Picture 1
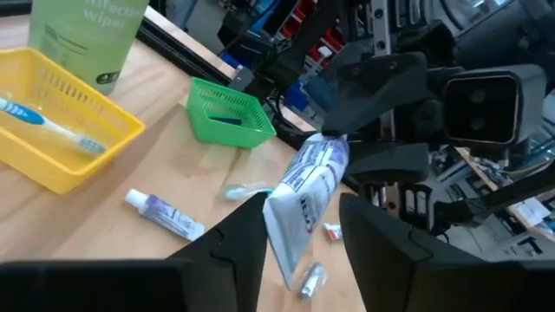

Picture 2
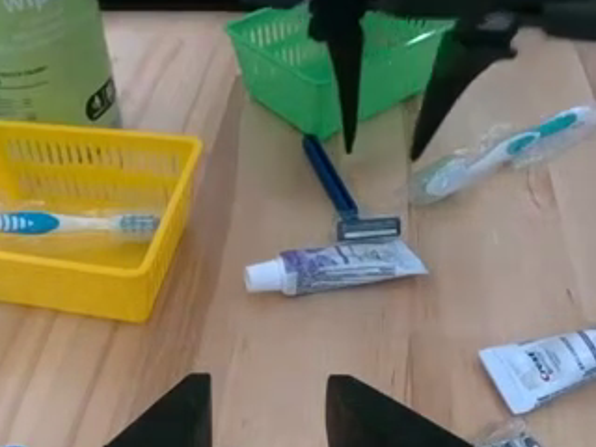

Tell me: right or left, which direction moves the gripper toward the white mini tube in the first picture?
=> left
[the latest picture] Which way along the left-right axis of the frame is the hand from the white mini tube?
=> left
